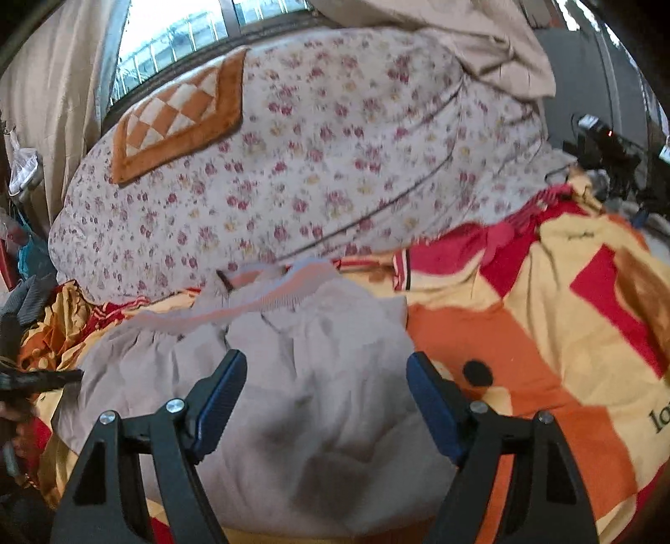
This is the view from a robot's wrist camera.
<question>How far into the scene is the point at (325, 90), counting from the camera? Round it.</question>
<answer>Approx. 41 centimetres</answer>
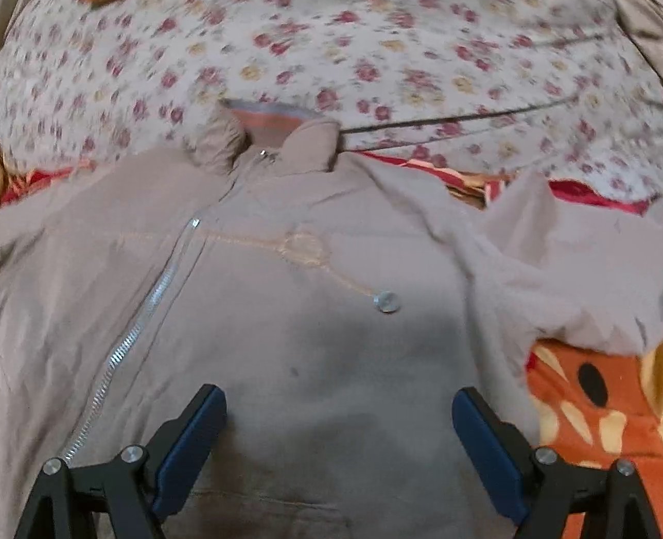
<question>How far into the scene is the point at (544, 240), counting from the camera? Round it.</question>
<answer>Approx. 23 centimetres</answer>
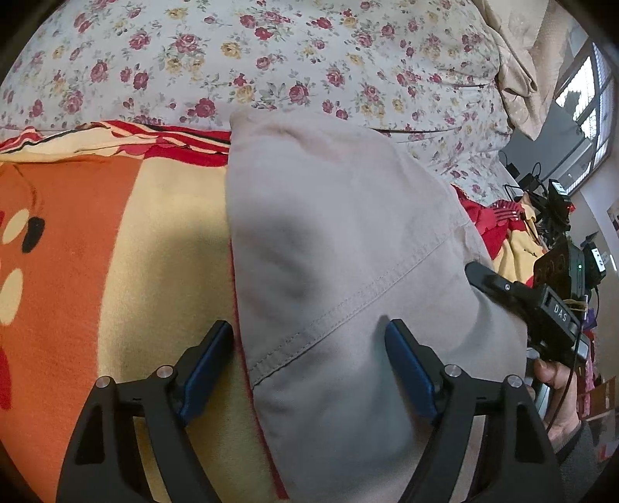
<question>How far into the scene is the point at (371, 121), counting from the camera? Round it.</question>
<answer>Approx. 30 centimetres</answer>
